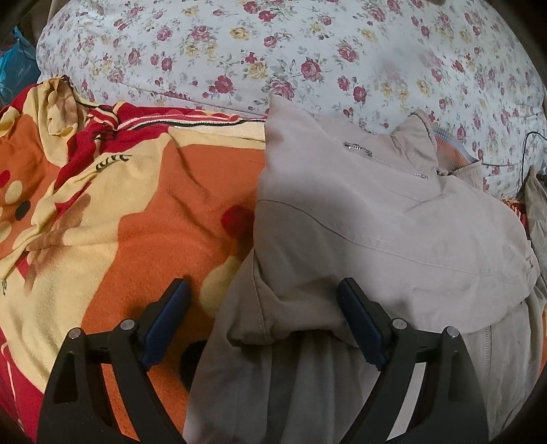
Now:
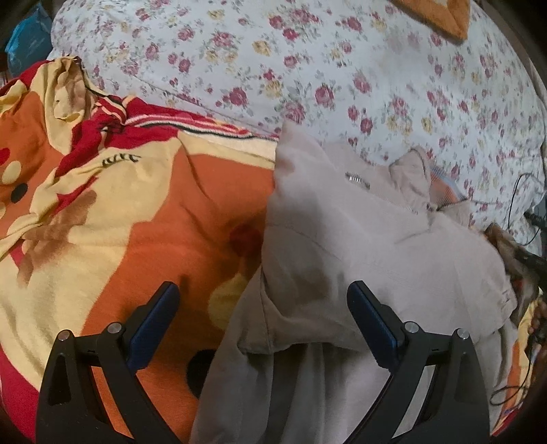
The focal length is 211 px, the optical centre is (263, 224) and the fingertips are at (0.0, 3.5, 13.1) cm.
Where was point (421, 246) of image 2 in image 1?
[434, 213]
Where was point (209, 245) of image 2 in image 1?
[200, 230]
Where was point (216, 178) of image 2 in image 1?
[207, 165]
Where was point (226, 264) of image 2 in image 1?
[219, 248]
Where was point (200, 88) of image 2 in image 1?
[186, 82]
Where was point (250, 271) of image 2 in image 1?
[243, 253]
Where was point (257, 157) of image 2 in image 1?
[249, 139]
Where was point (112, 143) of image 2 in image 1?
[106, 149]
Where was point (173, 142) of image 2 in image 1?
[163, 138]
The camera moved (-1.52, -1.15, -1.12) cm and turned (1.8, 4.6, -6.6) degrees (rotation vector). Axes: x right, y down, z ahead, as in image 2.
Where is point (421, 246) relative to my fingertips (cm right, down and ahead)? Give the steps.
Match in image 1: (434, 213)
Lens distortion: too large to triangulate
Depth ≈ 16.3 cm
Right of the camera ≈ 15.4 cm
Down from the camera ≈ 2.2 cm
From the fingertips = (right, down, depth) − fingertips = (15.4, 2.2, 16.3) − (0.0, 3.5, 13.1) = (15.4, -1.3, 3.2) cm
Between the fingers? no
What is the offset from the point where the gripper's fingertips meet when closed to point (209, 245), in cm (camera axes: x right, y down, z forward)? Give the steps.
Match in image 1: (200, 230)
Lens distortion: small
Without the rotation = (200, 230) rotated by (-1.8, -4.6, 6.6) degrees = (180, 228)
Disparity in x = 180 − 209 = -29 px
Pixels from centre = 180 − 263 = -83 px
Depth = (focal length × move right − pixels from centre × move ahead) / disparity = (211 × (-1.52) − (-83) × (-1.12)) / (-29) = (-320.72 − 92.96) / (-29) = -413.68 / (-29) = 14.3 cm
Right of the camera ≈ -3.8 cm
Down from the camera ≈ 1.5 cm
From the fingertips = (right, down, depth) − fingertips = (-3.8, 1.5, 14.3) − (0.0, 3.5, 13.1) = (-3.8, -2.0, 1.2) cm
Between the fingers? no
